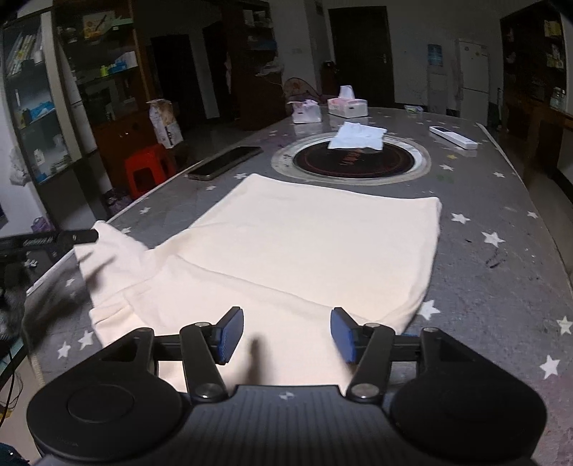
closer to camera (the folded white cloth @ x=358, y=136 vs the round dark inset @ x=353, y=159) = the round dark inset
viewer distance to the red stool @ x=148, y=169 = 178.1 centimetres
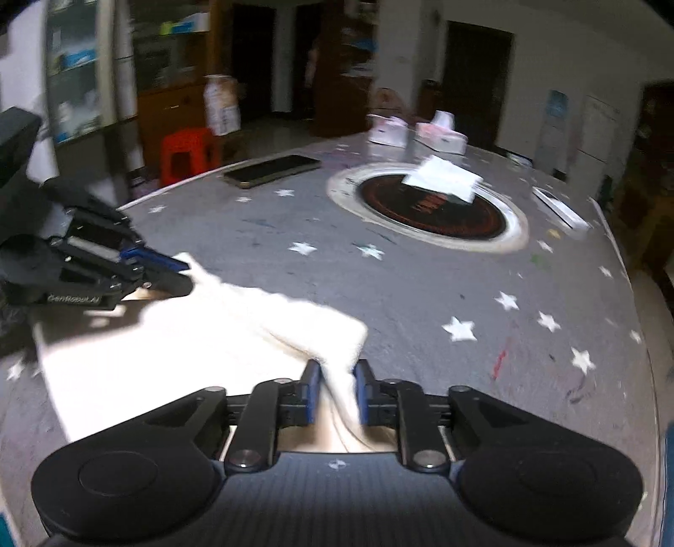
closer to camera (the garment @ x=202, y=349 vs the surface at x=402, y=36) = the garment @ x=202, y=349
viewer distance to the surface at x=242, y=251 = 30.0 centimetres
